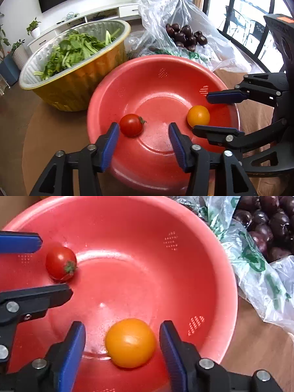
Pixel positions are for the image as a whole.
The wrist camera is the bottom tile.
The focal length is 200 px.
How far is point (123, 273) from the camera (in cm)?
19.1
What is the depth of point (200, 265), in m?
0.145
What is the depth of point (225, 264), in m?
0.129
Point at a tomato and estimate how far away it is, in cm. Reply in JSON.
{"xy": [61, 263], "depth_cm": 16.5}
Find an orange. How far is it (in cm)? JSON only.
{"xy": [129, 342], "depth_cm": 12.7}
